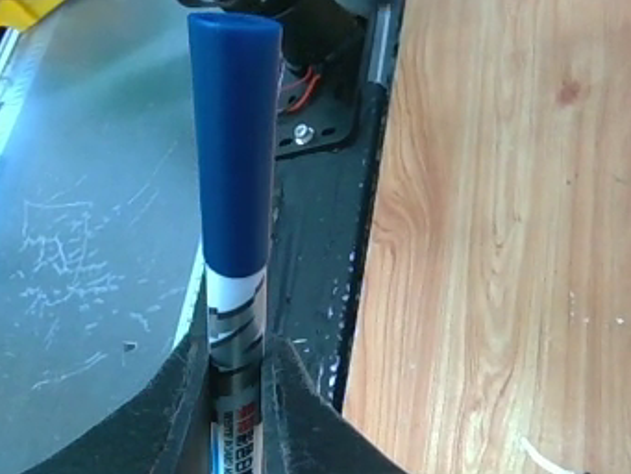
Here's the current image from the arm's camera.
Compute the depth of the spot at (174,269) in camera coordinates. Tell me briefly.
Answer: The spot at (174,269) is at a depth of 51.6 centimetres.
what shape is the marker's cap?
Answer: It's a long cylinder, slightly wider at the top end.
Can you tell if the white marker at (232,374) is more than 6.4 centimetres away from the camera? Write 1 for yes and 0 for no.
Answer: 1
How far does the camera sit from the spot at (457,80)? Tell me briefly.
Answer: From the lens, the spot at (457,80) is about 46.6 centimetres away.
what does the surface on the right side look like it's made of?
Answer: light brown wood
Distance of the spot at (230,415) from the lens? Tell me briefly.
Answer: The camera sees the spot at (230,415) at a depth of 12.6 centimetres.
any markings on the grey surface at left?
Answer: Yes, it has thin, pale scratch-like lines scattered over it.
